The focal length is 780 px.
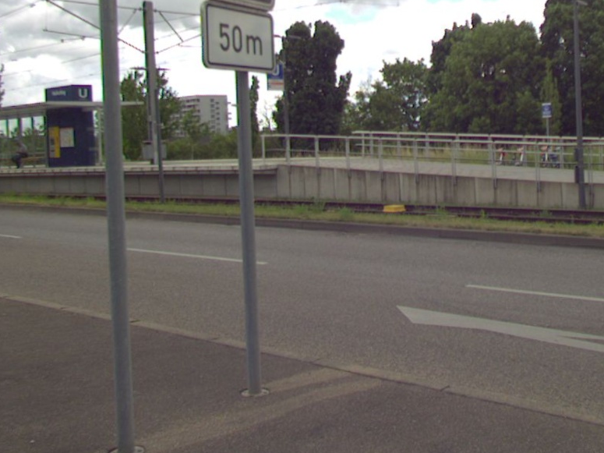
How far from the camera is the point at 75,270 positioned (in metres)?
10.4

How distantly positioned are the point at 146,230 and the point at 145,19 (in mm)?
18250

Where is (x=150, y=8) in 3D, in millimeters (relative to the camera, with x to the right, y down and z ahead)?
(-6011, -8468, 31227)

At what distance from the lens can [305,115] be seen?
56611 mm

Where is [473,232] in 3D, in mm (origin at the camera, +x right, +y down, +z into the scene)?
(2634, 92, 11756)

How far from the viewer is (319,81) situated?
5696cm

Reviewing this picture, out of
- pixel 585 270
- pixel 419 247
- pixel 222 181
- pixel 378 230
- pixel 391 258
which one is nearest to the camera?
pixel 585 270

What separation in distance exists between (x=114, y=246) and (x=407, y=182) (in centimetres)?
1017

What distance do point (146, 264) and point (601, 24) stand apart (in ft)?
125

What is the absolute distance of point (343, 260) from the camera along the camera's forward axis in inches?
403

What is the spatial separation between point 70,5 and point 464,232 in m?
21.9

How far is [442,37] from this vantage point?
4960 centimetres

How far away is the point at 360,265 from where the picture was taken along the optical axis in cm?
978

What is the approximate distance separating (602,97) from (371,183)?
24.7 m

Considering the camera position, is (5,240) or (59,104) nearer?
(5,240)

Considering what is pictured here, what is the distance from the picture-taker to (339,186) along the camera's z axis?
22594mm

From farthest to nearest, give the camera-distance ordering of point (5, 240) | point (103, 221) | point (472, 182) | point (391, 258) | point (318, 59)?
point (318, 59) > point (472, 182) > point (103, 221) > point (5, 240) > point (391, 258)

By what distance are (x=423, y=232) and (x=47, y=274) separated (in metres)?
5.57

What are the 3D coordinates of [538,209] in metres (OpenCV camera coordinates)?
(5.65, -0.37, 18.09)

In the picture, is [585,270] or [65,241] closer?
[585,270]

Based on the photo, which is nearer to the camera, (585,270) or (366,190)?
(585,270)

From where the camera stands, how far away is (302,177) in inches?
929

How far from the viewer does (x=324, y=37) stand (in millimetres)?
56306
